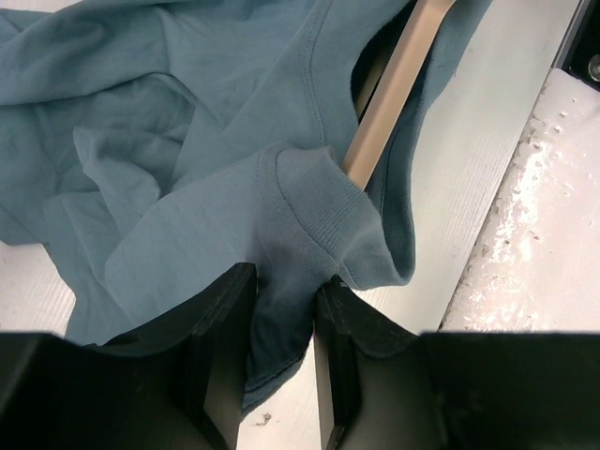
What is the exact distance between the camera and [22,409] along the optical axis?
31 millimetres

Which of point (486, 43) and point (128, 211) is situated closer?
point (128, 211)

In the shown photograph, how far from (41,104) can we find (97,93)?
0.048 meters

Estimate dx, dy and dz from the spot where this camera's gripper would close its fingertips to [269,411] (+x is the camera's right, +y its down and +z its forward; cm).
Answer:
(-2.3, 17.2, 23.2)

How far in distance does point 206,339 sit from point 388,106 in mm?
95

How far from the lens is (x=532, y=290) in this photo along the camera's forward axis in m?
0.414

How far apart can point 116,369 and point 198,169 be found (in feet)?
0.869

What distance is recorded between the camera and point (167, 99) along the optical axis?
0.330 meters

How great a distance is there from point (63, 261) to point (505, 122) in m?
0.474

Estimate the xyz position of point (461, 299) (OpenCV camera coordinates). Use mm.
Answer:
(183, 76, 403)

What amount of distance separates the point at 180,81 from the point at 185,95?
0.051ft

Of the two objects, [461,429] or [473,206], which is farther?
[473,206]

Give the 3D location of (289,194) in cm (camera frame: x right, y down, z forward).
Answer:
(-0.3, -1.3, 13.3)

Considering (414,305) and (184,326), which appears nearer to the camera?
(184,326)

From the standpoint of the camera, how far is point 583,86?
1.331 feet

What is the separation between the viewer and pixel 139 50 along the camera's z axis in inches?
12.45

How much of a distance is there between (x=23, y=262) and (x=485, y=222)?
0.467 m

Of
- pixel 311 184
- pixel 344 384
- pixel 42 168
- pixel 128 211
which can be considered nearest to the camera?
pixel 344 384

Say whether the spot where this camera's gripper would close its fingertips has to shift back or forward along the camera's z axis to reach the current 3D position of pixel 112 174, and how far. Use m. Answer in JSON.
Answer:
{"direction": "forward", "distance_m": 0.120}

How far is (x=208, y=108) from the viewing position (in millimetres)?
310

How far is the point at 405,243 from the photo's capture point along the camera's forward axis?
0.180 meters

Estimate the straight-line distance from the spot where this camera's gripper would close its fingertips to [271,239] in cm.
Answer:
1.7

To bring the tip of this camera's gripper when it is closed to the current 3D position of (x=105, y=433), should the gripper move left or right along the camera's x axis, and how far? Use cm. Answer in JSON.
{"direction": "left", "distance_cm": 1.8}

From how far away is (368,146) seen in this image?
0.129 metres

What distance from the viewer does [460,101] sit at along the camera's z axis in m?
0.388

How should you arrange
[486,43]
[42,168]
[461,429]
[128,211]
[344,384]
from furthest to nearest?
[486,43], [42,168], [128,211], [344,384], [461,429]

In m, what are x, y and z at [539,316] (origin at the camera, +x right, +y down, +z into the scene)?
(0.280, 0.099, 0.417)
